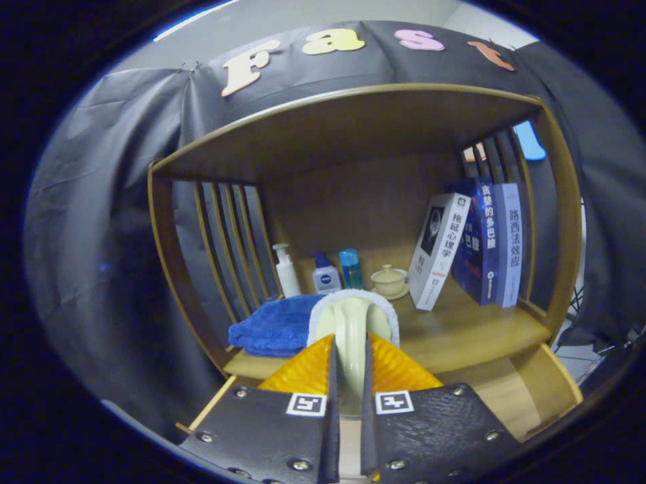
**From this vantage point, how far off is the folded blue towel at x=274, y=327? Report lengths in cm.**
31.4 cm

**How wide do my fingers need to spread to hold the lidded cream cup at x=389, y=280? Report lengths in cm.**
7.5 cm

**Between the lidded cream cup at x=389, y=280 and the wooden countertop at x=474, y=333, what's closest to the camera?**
The wooden countertop

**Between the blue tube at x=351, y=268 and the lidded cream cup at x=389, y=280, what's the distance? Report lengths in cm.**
8.7 cm

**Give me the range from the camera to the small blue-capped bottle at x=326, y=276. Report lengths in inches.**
19.5 in

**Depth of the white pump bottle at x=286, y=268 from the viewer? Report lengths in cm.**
49.7 cm

